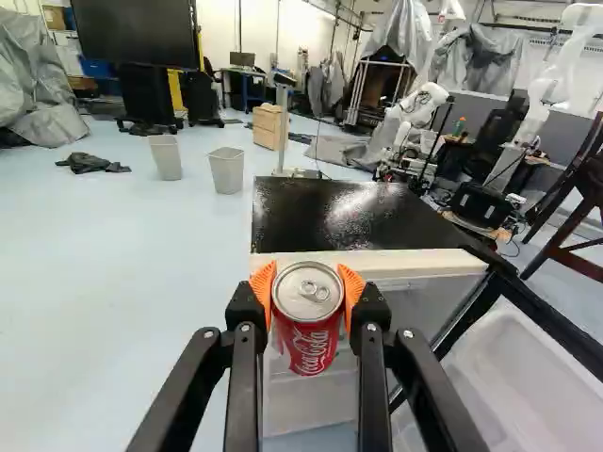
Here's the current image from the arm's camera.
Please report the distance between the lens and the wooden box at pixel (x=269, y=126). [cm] I'd estimate 343.3 centimetres.
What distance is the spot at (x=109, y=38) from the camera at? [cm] I'd estimate 275.0 centimetres.
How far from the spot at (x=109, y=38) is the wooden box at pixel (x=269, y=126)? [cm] 225.4 centimetres
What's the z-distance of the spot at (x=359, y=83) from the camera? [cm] About 472.9 centimetres from the camera.
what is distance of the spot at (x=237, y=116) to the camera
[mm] Its depth is about 5857 millimetres.
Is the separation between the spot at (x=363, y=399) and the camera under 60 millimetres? no
